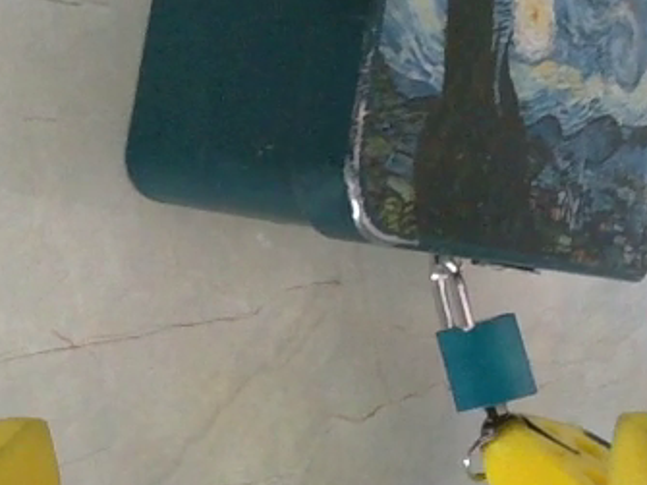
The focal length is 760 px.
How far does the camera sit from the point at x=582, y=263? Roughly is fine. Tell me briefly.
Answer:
From the viewpoint of this photo, the point at x=582, y=263 is 8 inches away.
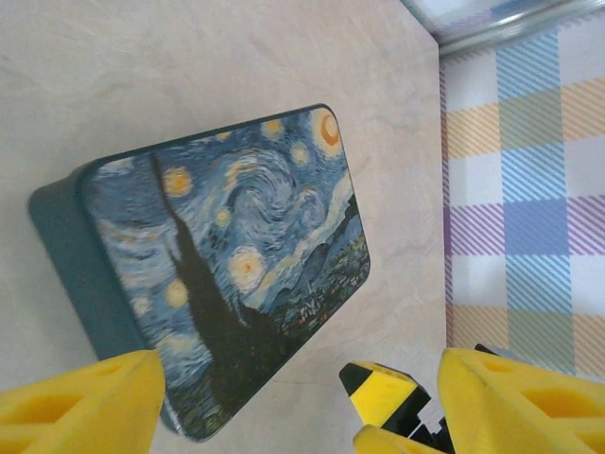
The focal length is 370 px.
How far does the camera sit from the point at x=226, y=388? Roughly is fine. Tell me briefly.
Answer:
From the viewpoint of this photo, the point at x=226, y=388 is 7 inches away.
